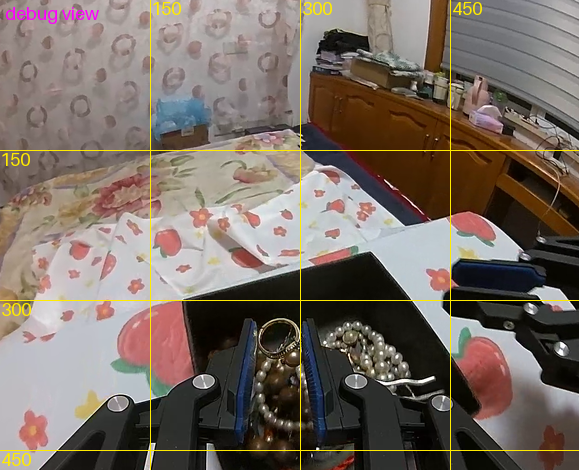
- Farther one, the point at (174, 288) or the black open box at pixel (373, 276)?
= point at (174, 288)
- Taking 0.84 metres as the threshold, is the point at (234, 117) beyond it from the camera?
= Yes.
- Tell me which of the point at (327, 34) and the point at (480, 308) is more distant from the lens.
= point at (327, 34)
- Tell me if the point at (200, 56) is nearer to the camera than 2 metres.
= Yes.
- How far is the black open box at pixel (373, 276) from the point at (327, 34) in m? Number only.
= 2.118
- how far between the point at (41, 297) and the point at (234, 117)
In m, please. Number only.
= 1.720
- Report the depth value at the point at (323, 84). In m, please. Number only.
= 1.846
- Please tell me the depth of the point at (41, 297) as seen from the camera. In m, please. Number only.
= 0.425
